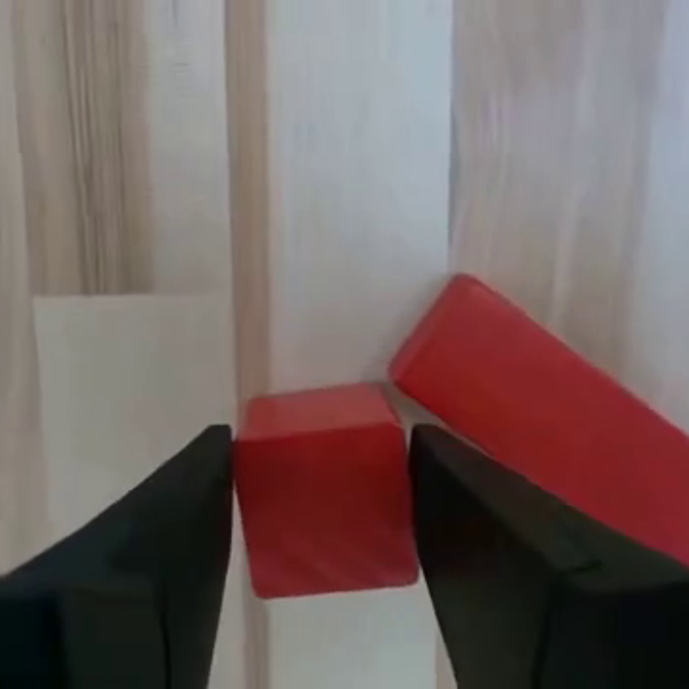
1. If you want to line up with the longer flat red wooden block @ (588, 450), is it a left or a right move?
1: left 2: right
2: right
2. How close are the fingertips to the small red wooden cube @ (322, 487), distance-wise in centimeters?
1.0 cm
